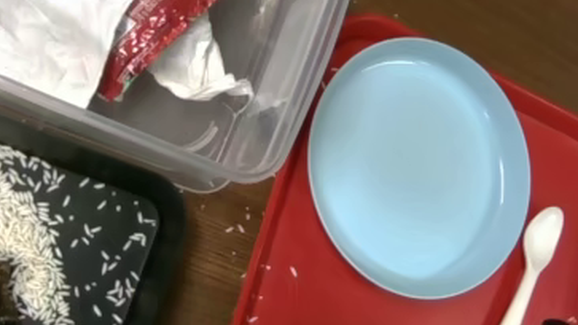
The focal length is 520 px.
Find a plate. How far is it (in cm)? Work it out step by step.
Pixel: (417, 140)
Endpoints: (419, 39), (419, 297)
Apparent size = 297 − 39 = 258 px
Physical size ≈ 18.4 cm
Depth = focal length × physical size ÷ apparent size = 520 × 18.4 ÷ 258 = 37.1 cm
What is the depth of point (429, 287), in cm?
36.3
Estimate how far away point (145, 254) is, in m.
0.31
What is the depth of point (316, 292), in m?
0.34
